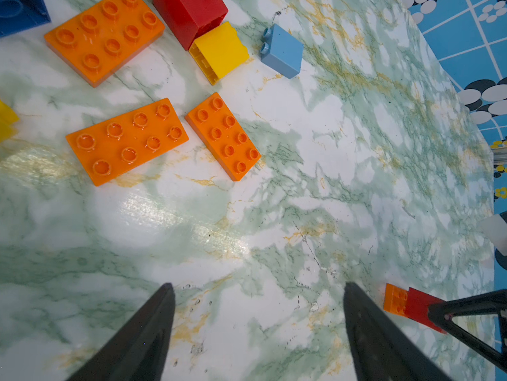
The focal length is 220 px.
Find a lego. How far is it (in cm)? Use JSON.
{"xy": [102, 38], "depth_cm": 14.3}
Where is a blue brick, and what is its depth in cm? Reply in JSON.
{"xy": [281, 51], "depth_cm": 21.7}
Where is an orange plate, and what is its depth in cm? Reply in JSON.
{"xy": [113, 146], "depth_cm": 14.2}
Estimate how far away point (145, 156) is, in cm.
15.2
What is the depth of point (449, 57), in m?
0.528
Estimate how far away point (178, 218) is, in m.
0.168
